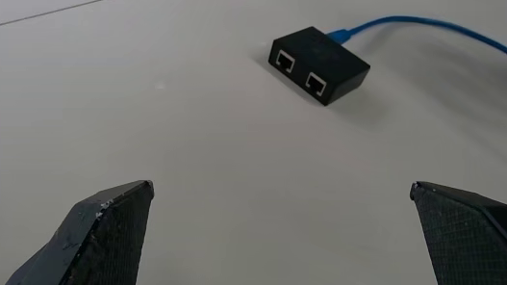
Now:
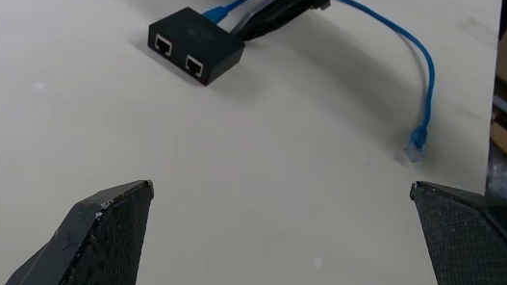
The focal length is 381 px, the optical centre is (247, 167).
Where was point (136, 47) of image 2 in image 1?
[257, 63]
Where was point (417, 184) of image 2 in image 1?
on the gripper
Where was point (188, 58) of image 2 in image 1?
[310, 75]
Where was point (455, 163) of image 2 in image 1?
out of view
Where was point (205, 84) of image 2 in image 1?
[325, 104]
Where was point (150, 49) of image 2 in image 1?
[271, 65]
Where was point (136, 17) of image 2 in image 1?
[261, 36]
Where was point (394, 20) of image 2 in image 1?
out of view
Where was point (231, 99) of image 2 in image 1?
[352, 122]
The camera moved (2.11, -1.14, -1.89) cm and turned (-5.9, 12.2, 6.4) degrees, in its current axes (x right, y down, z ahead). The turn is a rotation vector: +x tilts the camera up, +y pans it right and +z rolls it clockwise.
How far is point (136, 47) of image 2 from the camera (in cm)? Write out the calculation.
Match in image 1: (257, 63)
Lens distortion: small
Without the rotation = (257, 63) rotated by (5.9, -12.2, -6.4) degrees = (159, 21)
Parallax in y = 21 - 47 = -26 px
Pixels from centre = 21 - 167 = -146 px
Depth = (focal length · move down - pixels from centre · move ahead) / parallax = (381 · (-1.14) - (-146) · (-1.89)) / (-26) = (-434.34 - 275.94) / (-26) = -710.28 / (-26) = 27.3 cm
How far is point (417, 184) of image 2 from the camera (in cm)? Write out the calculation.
Match in image 1: it moves with the camera, so can't triangulate
Estimated depth ≈ 10.3 cm
